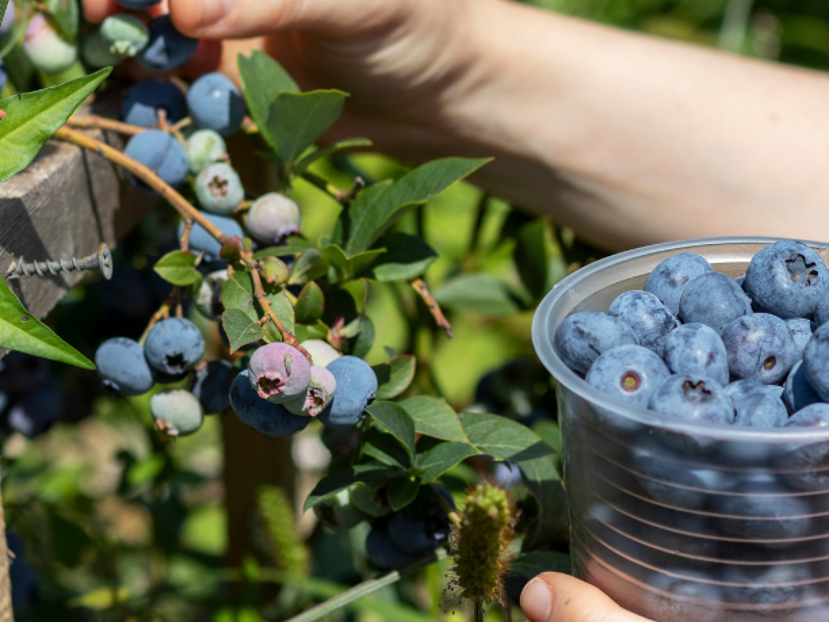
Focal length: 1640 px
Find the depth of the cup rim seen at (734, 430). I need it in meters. About 0.32 m.
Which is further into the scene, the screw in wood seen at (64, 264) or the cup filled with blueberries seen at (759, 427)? The screw in wood.
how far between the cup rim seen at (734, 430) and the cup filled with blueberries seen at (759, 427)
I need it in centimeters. About 1 cm.
